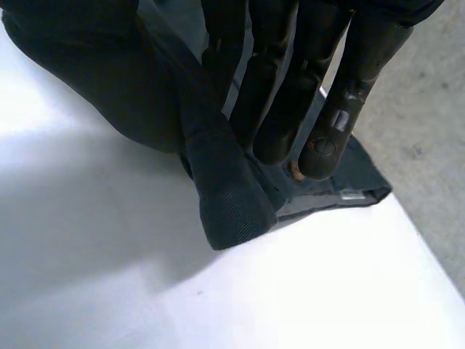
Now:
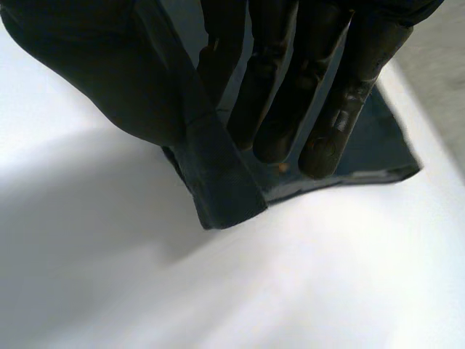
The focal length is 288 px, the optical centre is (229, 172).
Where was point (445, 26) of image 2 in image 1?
[396, 98]
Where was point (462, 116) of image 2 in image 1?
[422, 185]
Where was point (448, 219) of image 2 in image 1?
[433, 306]
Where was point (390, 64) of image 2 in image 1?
hidden
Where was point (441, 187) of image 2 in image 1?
[417, 265]
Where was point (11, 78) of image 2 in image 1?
out of view
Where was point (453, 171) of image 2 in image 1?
[421, 243]
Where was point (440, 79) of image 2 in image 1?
[397, 148]
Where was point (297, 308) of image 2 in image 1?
out of view
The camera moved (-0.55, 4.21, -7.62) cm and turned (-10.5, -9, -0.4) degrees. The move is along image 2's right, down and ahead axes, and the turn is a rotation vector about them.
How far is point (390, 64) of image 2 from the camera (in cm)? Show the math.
Match in image 1: hidden, so can't triangulate
Depth by eye ≈ 58.0 cm
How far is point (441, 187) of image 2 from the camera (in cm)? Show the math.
Match in image 1: (417, 265)
Lens distortion: small
Without the rotation = (417, 265) rotated by (10.5, 9, 0.4) degrees = (478, 219)
Parallax in x = 478 − 441 = 37 px
Pixels from centre = 478 − 229 = 249 px
Depth = (focal length × move right − pixels from centre × move ahead) ÷ parallax = (288 × (-0.55) − 249 × (-7.62)) ÷ 37 = (-158.4 − (-1897.38)) ÷ 37 = 1738.98 ÷ 37 = 47.0 cm
